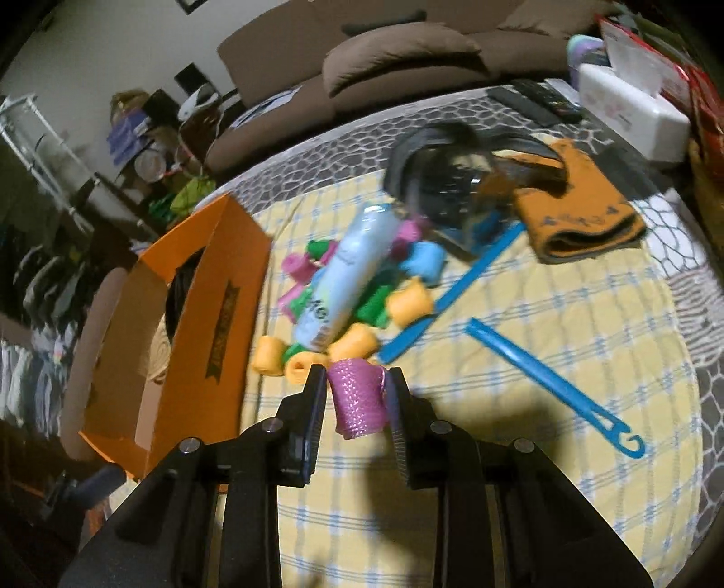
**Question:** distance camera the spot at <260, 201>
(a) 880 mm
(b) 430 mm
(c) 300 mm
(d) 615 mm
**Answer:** b

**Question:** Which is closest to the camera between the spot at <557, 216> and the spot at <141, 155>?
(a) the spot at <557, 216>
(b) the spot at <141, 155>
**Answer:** a

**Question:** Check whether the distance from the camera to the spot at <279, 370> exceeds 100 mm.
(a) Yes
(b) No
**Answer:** a

